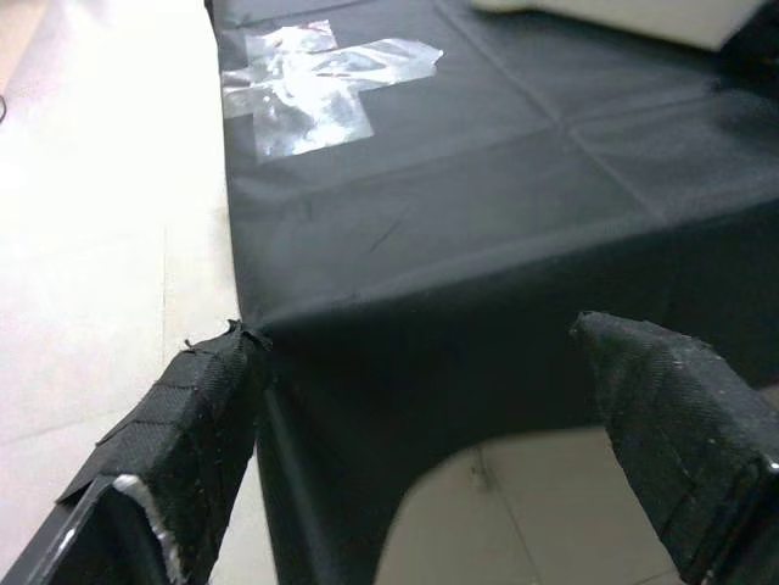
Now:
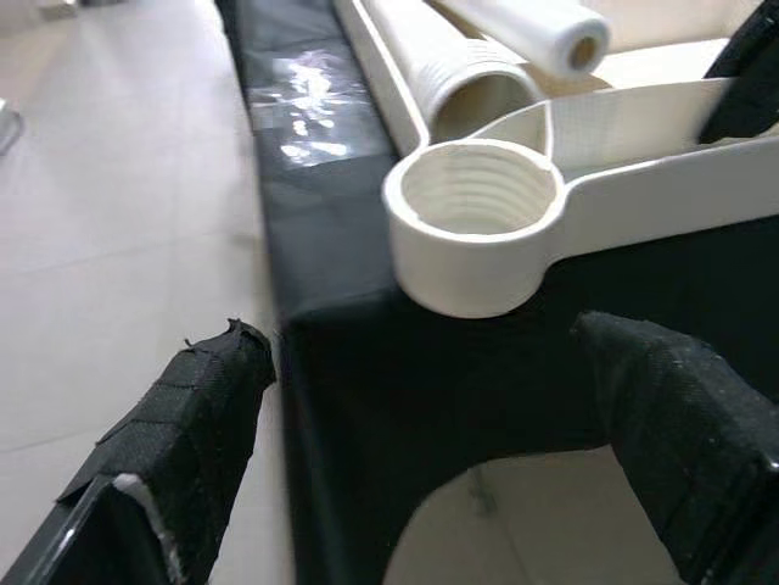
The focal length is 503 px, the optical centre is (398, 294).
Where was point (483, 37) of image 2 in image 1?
out of view
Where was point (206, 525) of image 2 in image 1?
on the gripper
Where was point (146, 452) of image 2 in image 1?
on the gripper
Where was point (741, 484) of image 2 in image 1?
on the gripper
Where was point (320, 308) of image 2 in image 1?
[294, 318]
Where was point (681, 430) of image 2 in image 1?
on the gripper
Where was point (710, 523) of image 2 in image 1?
on the gripper
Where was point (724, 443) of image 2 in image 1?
on the gripper
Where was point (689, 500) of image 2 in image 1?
on the gripper
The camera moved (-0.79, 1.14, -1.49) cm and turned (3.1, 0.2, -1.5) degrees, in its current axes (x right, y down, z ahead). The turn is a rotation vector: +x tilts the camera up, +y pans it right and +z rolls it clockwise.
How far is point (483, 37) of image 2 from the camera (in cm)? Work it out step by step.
In image 1: out of view, so can't triangulate
Depth ~ 25.7 cm
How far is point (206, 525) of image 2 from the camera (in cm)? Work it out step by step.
In image 1: it moves with the camera, so can't triangulate
Depth ~ 7.6 cm
